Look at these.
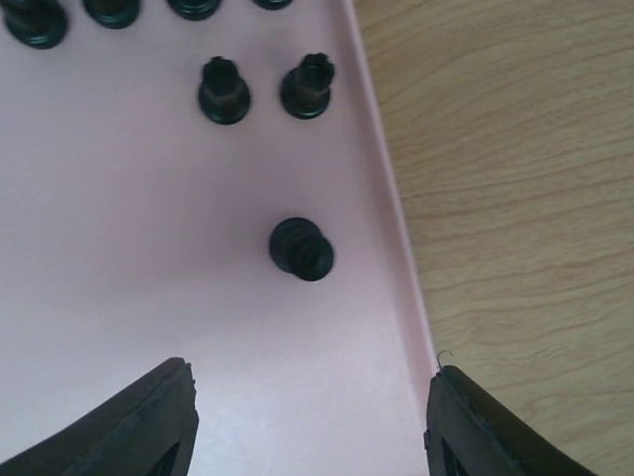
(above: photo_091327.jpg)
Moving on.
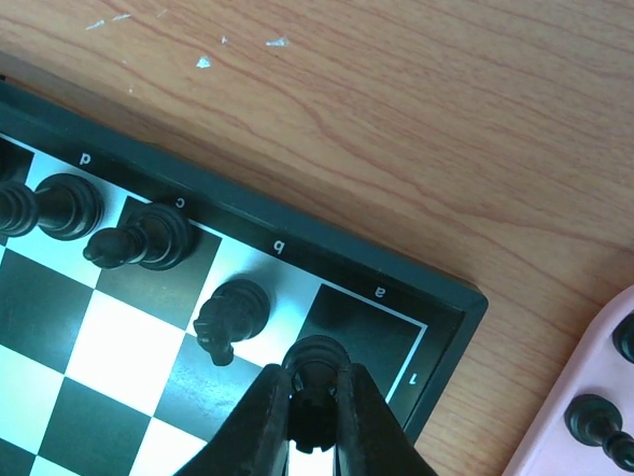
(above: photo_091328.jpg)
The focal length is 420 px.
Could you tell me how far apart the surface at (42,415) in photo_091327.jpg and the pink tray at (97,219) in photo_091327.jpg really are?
Estimated: 2.7 inches.
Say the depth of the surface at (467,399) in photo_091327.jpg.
It's roughly 3.1 inches from the lens.
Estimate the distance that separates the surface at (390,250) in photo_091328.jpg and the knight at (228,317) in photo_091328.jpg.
Somewhere around 2.2 inches.
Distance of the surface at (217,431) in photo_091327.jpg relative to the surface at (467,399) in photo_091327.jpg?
It's about 4.1 inches.
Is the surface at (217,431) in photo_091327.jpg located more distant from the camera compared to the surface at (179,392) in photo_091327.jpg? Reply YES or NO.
YES
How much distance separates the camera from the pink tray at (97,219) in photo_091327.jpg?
The depth is 5.4 inches.
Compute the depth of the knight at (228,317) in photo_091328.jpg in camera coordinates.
4.0 inches, roughly.
